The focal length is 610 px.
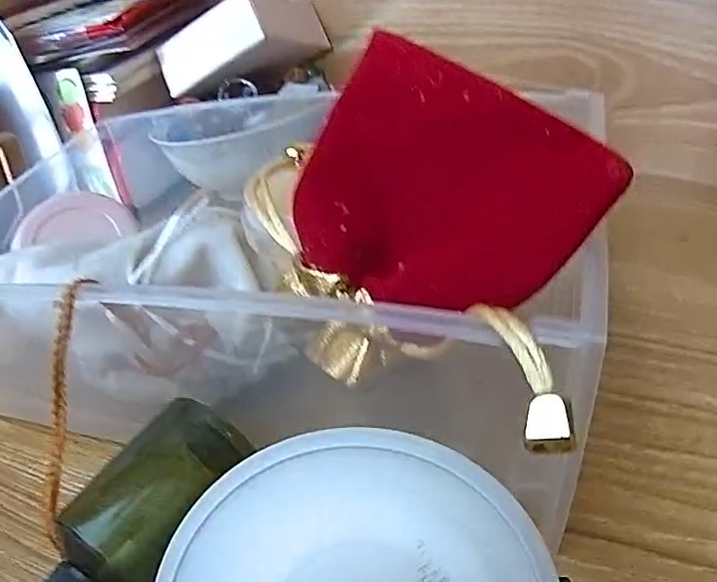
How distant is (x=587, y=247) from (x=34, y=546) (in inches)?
7.65

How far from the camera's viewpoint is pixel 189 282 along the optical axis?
196 mm

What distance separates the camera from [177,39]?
323 mm

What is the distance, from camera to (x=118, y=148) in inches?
12.79

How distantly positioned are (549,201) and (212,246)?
11.5 cm

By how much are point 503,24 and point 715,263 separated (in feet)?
0.573

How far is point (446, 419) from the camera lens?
0.141 meters

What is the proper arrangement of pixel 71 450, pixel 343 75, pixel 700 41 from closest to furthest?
pixel 71 450, pixel 700 41, pixel 343 75

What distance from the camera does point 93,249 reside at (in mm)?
201

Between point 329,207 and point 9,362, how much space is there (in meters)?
0.133

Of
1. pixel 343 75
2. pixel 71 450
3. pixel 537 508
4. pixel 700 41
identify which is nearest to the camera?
pixel 537 508

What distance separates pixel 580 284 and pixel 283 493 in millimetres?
83

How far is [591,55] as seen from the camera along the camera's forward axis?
0.315m

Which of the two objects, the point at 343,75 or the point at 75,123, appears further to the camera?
the point at 343,75

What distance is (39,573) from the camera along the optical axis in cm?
16.7

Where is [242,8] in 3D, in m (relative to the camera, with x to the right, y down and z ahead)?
(-0.060, -0.154, 0.301)

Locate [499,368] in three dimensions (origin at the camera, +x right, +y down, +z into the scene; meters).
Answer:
(0.029, 0.015, 0.124)

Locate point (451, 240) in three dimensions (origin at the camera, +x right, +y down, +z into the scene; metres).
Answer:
(0.023, -0.013, 0.152)

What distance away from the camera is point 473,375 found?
0.419ft

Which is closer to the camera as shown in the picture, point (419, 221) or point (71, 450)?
point (419, 221)

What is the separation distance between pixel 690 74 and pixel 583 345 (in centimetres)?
27.1

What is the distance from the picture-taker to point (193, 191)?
35.6cm

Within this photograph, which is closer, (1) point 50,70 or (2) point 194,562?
(2) point 194,562
